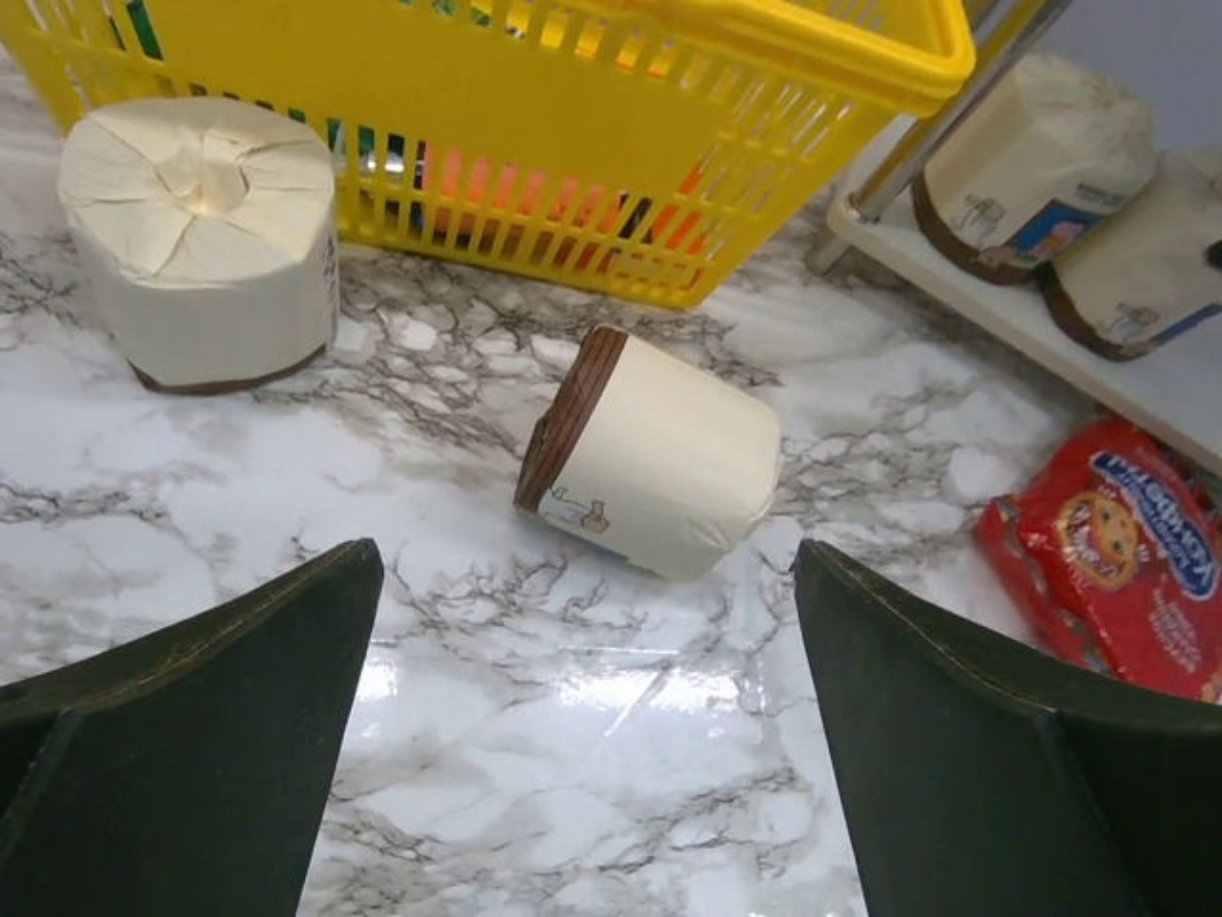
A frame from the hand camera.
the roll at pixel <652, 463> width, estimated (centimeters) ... 11.3
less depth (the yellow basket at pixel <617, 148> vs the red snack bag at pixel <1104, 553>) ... yellow basket
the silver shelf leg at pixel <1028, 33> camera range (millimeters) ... 411
